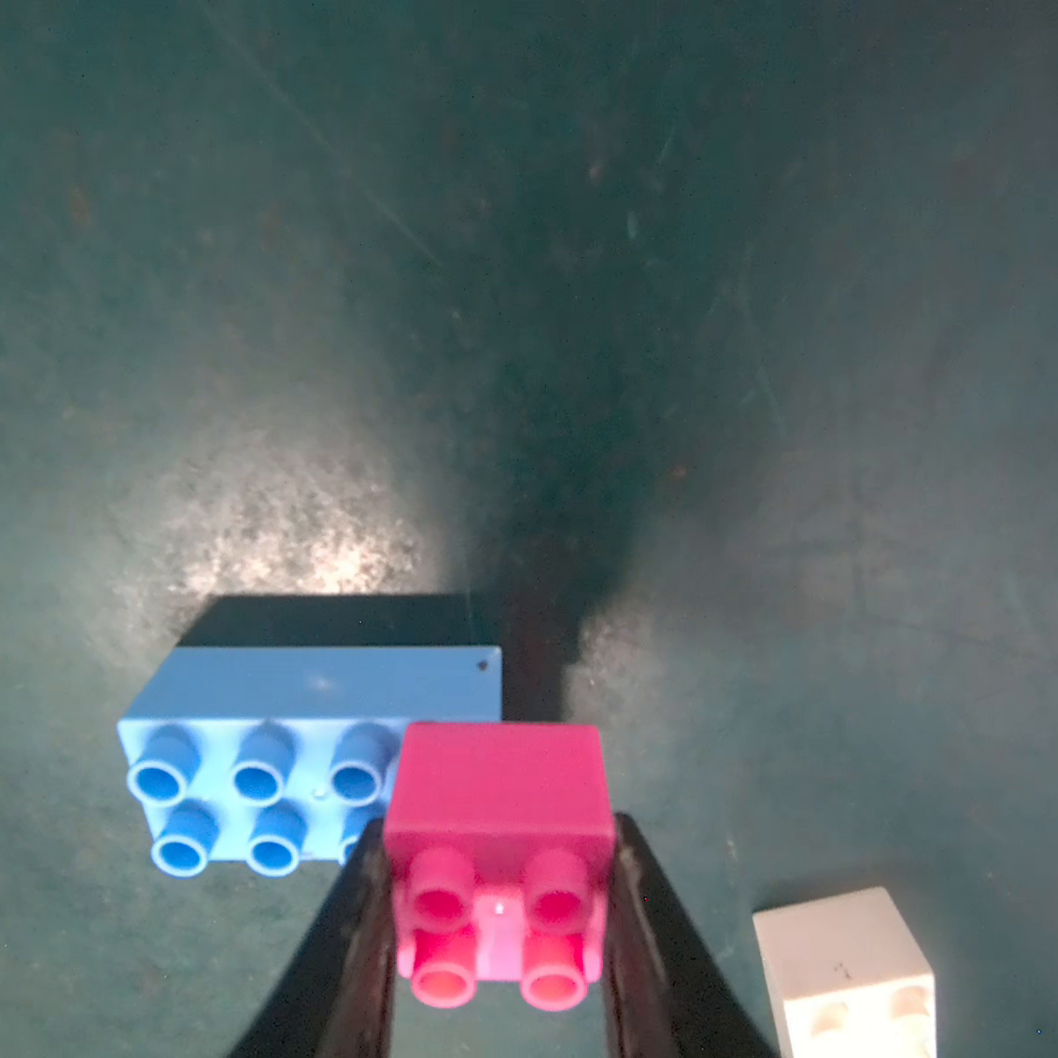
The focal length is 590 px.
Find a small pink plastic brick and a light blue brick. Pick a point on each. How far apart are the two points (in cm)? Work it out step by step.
Small pink plastic brick: at (497, 828), depth: about 8.0 cm
Light blue brick: at (256, 733), depth: about 10.0 cm
Offset across the image: about 4.0 cm
Depth offset = 10.0 - 8.0 = 2.0 cm
Distance = sqrt(offset across the image^2 + depth offset^2) = sqrt(4.0^2 + 2.0^2) = 4.5 cm
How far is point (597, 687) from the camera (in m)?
0.120
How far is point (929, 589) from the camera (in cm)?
11.0
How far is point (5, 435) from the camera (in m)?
0.100
